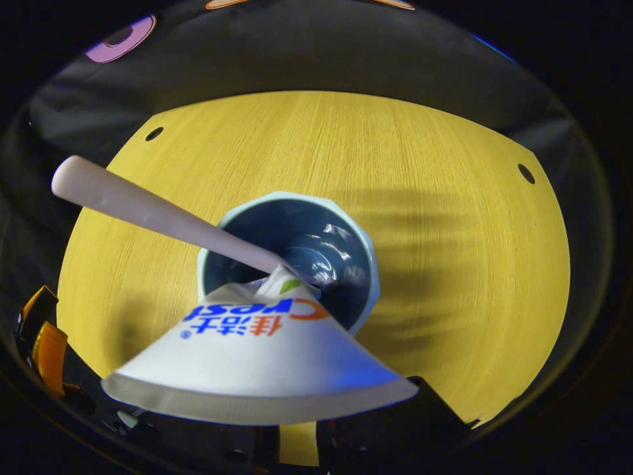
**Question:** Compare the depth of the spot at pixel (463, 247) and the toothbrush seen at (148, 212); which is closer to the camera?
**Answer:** The toothbrush seen at (148, 212)

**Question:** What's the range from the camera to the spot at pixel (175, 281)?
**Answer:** About 211 mm

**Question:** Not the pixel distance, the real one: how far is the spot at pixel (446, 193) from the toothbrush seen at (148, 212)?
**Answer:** About 305 mm

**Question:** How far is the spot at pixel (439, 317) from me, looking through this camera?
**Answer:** About 188 mm

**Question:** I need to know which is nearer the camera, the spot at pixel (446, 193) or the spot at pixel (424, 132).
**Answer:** The spot at pixel (446, 193)

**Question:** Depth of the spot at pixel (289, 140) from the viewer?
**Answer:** About 289 mm

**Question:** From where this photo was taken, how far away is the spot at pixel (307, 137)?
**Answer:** About 290 mm

